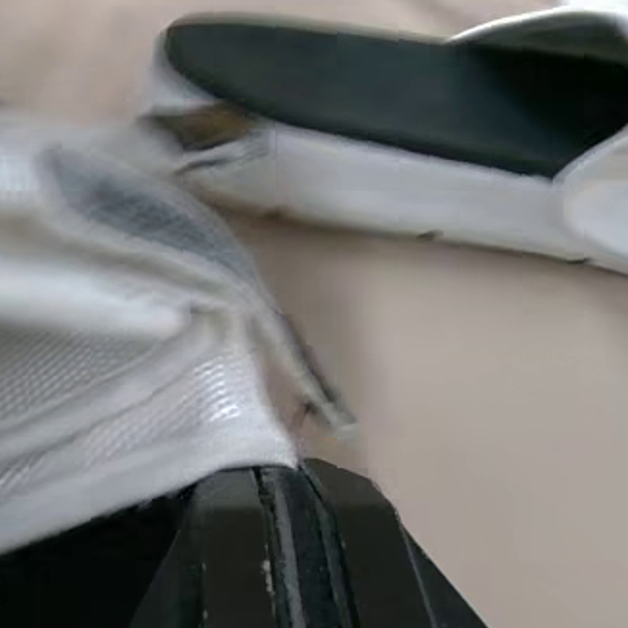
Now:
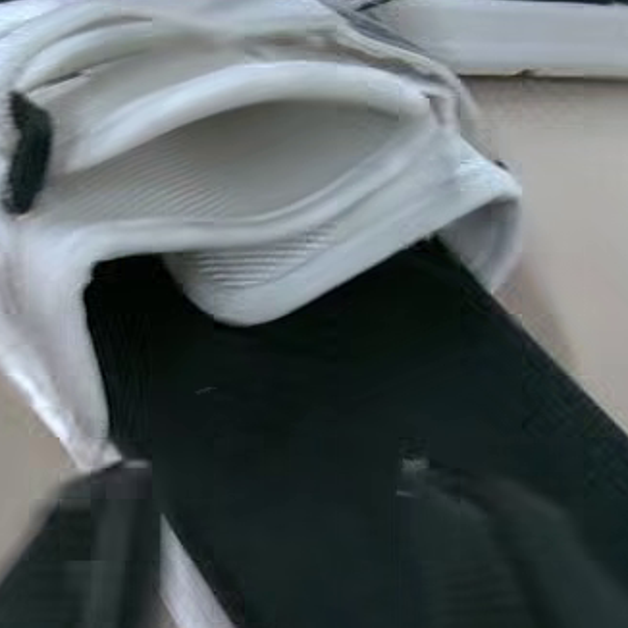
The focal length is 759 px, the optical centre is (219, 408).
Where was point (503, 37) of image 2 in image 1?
[404, 196]
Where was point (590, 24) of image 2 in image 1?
[502, 194]
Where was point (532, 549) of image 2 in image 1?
on the gripper
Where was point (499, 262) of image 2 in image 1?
hidden
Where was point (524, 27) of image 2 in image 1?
[429, 189]
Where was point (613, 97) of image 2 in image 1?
[528, 272]
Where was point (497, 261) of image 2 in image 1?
hidden
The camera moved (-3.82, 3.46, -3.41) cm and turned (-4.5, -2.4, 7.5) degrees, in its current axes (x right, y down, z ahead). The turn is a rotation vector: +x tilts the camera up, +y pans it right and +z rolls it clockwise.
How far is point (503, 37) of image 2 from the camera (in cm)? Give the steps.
Same point in image 1: (404, 196)
Lens distortion: small
Without the rotation = (404, 196) rotated by (4.5, 2.4, -7.5) degrees = (409, 102)
Parallax in x = 409 - 503 = -94 px
Pixels from centre = 409 - 219 = 190 px
Depth = (focal length * move right - pixels from centre * move ahead) / parallax = (759 * (-3.82) - 190 * (-3.41)) / (-94) = (-2899.38 - (-647.9)) / (-94) = -2251.48 / (-94) = 24.0 cm
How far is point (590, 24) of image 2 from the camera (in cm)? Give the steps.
Same point in image 1: (502, 194)
Lens distortion: small
Without the rotation = (502, 194) rotated by (4.5, 2.4, -7.5) degrees = (511, 85)
Parallax in x = 511 - 590 = -79 px
Pixels from centre = 511 - 219 = 292 px
Depth = (focal length * move right - pixels from centre * move ahead) / parallax = (759 * (-3.82) - 292 * (-3.41)) / (-79) = (-2899.38 - (-995.72)) / (-79) = -1903.66 / (-79) = 24.1 cm
